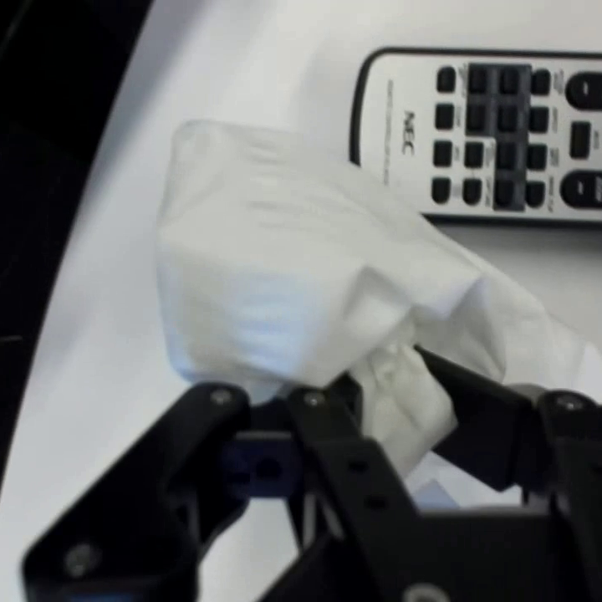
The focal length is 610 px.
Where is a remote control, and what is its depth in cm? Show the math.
Location: (564, 139)
Opposite edges: (572, 221), (578, 54)
Size in the image = sqrt((578 - 572)^2 + (221 - 54)^2) = 167 px
Real size ≈ 5.0 cm
Distance = focal length * real size / size in the image = 610 * 5.0 / 167 = 18.3 cm
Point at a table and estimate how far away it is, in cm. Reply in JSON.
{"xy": [104, 334], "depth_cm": 20.5}
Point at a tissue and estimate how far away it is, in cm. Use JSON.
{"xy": [313, 251], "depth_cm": 14.3}
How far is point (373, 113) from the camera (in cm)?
18.9
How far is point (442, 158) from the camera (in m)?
0.186
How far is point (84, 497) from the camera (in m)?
0.095
